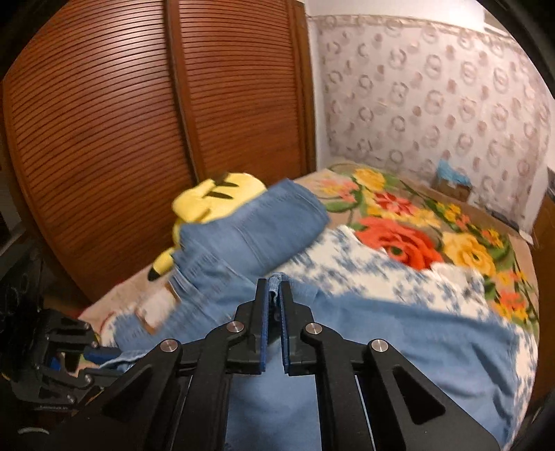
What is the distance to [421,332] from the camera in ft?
0.690

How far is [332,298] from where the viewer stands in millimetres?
274

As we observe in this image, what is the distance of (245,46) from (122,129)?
641 millimetres

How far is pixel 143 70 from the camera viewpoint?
1.674 ft

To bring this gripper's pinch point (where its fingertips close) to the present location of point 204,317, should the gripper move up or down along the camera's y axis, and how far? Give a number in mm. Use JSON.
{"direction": "down", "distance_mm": 68}

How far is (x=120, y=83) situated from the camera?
18.62 inches

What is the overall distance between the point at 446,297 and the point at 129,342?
48.1 cm

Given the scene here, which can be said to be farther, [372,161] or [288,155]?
[372,161]

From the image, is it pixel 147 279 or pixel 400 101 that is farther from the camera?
pixel 400 101

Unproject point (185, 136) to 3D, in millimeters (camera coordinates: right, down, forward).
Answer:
(-350, -381, 764)

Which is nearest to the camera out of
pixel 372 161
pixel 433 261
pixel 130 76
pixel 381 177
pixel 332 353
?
pixel 332 353

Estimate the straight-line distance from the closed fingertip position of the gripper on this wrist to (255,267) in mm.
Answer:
193

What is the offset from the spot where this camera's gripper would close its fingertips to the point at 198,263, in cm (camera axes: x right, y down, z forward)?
(-9.4, 0.7, 13.4)

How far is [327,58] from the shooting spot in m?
1.546

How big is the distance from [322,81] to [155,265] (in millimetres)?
2163

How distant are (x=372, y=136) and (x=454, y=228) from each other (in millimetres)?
1313

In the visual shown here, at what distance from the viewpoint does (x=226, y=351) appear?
0.069 m

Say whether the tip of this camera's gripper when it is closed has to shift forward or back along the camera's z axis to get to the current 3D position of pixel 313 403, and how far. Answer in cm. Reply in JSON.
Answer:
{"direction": "forward", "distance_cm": 3.6}

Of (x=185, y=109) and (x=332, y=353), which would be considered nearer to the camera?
(x=332, y=353)

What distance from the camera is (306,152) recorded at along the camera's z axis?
4.260 feet

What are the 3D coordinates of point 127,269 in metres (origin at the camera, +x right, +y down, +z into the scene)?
(-0.619, 0.168, 0.766)

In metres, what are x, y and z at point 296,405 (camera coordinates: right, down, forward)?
(0.026, 0.182, 0.167)

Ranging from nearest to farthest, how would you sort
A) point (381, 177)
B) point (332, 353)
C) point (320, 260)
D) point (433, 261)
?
point (332, 353), point (320, 260), point (433, 261), point (381, 177)

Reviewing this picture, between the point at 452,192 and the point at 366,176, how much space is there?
0.818 meters

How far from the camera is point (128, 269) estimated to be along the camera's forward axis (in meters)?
0.766

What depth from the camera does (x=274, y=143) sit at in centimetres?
107.8

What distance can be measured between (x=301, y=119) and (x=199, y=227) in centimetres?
106.8
